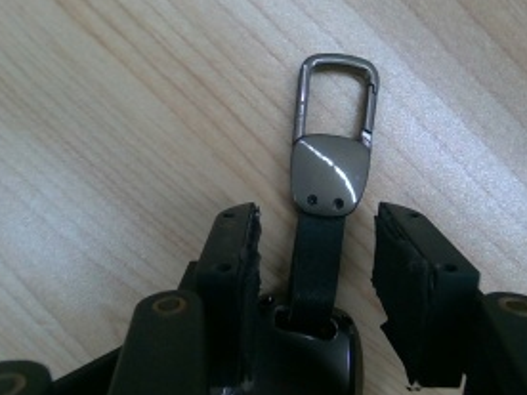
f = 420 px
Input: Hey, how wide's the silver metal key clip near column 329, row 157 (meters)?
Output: 0.020 m
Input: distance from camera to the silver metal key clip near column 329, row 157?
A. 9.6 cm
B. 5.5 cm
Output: A
